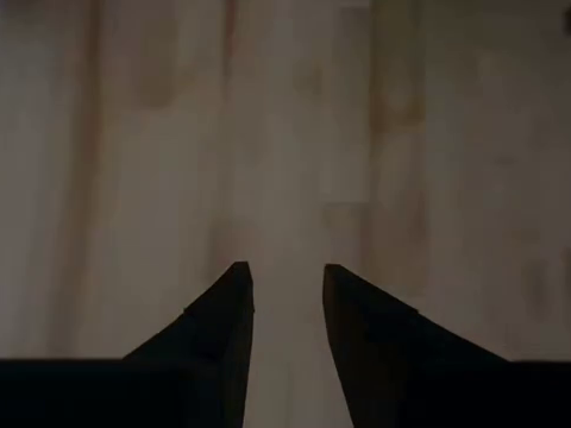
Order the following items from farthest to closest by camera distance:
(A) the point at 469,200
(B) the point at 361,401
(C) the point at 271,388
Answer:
(A) the point at 469,200 > (C) the point at 271,388 > (B) the point at 361,401

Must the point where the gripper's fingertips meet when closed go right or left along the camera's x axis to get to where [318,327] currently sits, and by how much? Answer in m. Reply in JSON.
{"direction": "right", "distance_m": 0.025}

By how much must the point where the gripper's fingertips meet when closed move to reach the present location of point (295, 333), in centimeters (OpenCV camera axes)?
(0.6, 7.9, 21.0)

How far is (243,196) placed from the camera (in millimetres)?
340

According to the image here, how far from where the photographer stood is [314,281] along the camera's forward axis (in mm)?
327

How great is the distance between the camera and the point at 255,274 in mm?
328

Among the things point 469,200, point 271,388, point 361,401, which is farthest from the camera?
point 469,200

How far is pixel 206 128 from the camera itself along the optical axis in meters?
0.351

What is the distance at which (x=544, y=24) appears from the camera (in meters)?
0.374

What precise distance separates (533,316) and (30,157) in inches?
18.17

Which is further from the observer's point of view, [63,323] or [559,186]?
[559,186]

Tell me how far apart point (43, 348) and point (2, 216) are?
12.6 cm

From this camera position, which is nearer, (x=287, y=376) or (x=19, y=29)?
(x=287, y=376)

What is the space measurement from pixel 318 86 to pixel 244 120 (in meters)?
0.075

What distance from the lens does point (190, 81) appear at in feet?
1.177

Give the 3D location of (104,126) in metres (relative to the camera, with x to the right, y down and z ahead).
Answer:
(-0.170, -0.082, 0.350)

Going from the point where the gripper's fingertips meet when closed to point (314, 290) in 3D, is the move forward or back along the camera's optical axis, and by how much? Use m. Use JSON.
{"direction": "forward", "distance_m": 0.216}

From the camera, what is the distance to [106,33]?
1.204 feet

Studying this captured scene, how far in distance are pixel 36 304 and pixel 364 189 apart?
30.4 centimetres

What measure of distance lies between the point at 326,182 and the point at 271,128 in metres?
0.070

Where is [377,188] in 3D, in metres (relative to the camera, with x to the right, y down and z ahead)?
(0.080, -0.022, 0.343)

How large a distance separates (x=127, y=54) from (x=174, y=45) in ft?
0.151

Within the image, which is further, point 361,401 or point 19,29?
point 19,29

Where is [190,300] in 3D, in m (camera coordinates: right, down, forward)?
(-0.081, 0.073, 0.323)

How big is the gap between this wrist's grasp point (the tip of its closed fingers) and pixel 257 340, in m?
0.226

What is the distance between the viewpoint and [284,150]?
13.70 inches

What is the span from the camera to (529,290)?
1.080 ft
